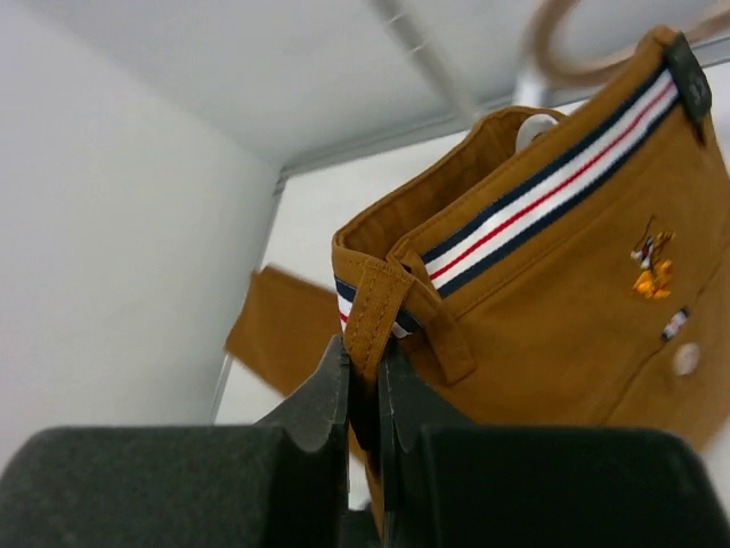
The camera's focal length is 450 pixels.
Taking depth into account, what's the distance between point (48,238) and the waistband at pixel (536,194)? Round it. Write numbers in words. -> Thirty-four inches.
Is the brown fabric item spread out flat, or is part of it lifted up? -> Part of it is lifted up off the surface.
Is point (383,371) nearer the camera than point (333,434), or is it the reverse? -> Point (333,434).
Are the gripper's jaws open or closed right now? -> Closed, pinching some fabric
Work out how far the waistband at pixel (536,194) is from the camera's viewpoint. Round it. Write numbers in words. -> Six inches.
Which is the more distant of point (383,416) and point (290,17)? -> Point (290,17).
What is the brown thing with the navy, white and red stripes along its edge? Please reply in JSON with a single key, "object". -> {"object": "piece of clothing"}
